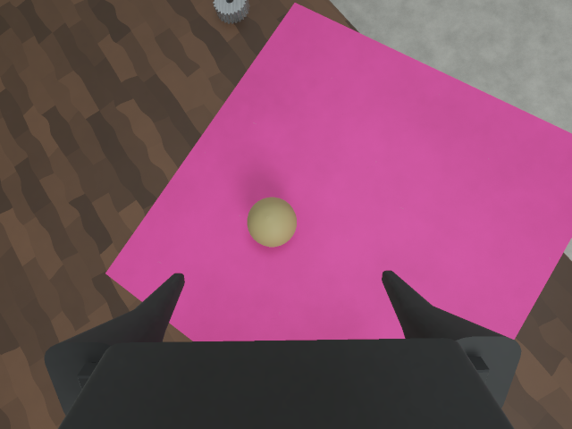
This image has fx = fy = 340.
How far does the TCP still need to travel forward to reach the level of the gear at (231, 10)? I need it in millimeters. Around 265 mm.
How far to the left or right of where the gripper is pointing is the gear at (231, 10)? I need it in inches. Left: 2.0 in.
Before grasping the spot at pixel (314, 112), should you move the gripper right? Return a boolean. True
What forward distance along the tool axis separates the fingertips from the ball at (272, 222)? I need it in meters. Around 0.108 m.
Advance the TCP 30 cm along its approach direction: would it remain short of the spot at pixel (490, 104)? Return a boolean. False
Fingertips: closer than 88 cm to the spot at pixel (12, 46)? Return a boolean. True
